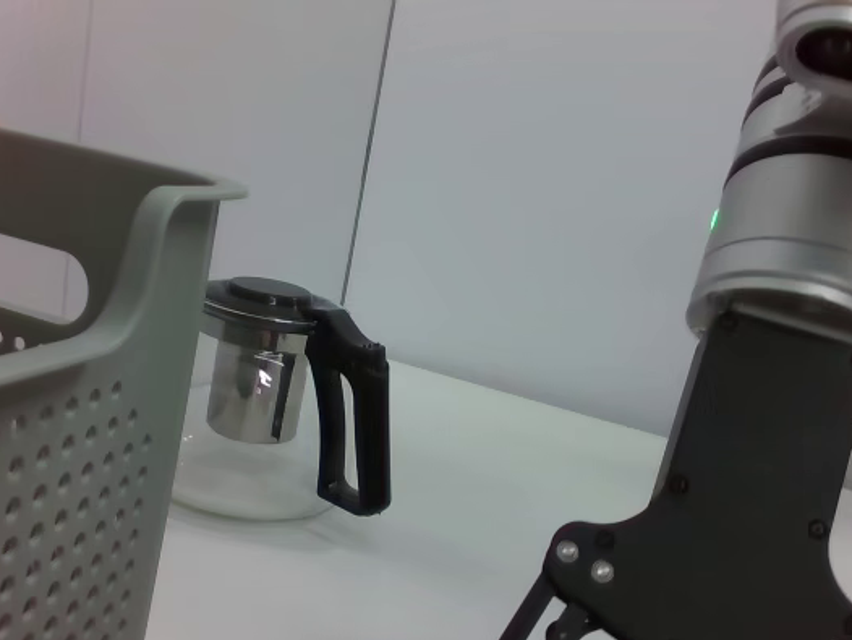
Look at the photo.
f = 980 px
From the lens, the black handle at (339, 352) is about 51 cm away.
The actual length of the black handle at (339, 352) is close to 11 cm.
